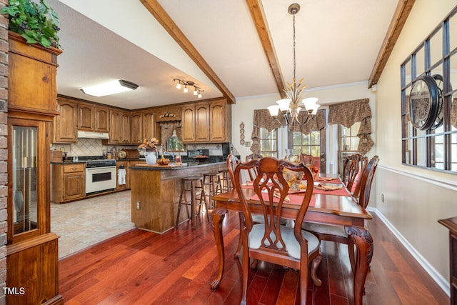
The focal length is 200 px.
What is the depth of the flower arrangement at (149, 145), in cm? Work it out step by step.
Edge pixels: (139, 144), (158, 144)
True size ≈ 28.9 cm
Apparent size = 158 - 139 = 19 px
Distance from the camera = focal length · true size / apparent size = 200 · 28.9 / 19 = 304.2 cm
